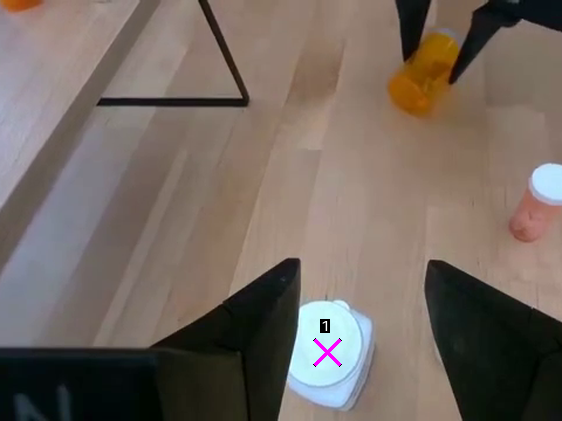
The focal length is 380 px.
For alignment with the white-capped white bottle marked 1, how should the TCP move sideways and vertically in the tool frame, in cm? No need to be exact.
left 1 centimetre, down 7 centimetres
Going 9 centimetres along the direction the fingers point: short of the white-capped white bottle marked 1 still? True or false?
false
